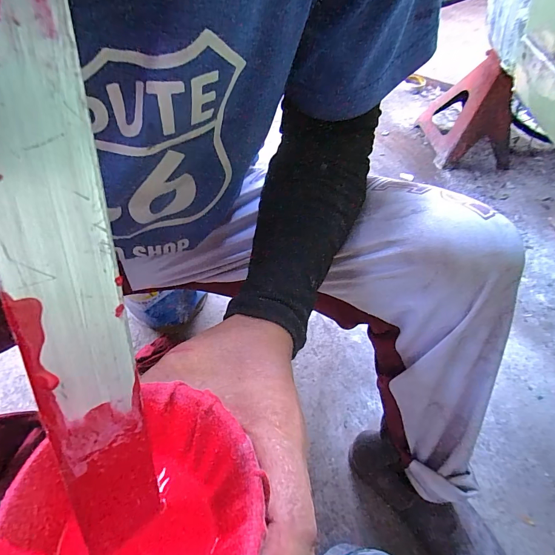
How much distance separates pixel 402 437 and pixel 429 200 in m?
0.280

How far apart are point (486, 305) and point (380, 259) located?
9.0 centimetres

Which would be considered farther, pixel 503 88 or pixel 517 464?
pixel 503 88

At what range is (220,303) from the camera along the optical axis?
2.342ft

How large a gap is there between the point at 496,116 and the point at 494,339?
95.0 centimetres

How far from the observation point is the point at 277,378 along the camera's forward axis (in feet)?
0.561

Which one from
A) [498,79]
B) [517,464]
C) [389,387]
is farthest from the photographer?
[498,79]

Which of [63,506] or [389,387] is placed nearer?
[63,506]

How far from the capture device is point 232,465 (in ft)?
0.391

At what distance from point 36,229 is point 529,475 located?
0.771 meters

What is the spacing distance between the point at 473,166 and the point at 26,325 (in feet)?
4.054

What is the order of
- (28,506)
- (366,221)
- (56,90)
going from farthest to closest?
1. (366,221)
2. (28,506)
3. (56,90)

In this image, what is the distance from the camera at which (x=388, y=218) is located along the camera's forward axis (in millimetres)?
283

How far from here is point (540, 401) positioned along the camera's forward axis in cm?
65.4

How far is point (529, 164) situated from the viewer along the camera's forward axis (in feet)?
3.585

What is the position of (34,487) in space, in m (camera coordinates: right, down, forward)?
(-0.081, 0.070, 0.114)

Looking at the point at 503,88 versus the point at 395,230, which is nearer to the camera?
the point at 395,230

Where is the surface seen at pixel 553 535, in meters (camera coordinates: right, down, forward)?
(0.428, 0.401, 0.530)

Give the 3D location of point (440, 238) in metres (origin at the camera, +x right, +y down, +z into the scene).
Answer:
(0.124, -0.030, 0.259)

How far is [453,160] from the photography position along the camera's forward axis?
3.292 feet

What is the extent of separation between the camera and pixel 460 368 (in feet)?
1.056

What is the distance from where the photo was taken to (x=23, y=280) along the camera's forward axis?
7.6 centimetres

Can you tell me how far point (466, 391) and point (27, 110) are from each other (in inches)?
15.35
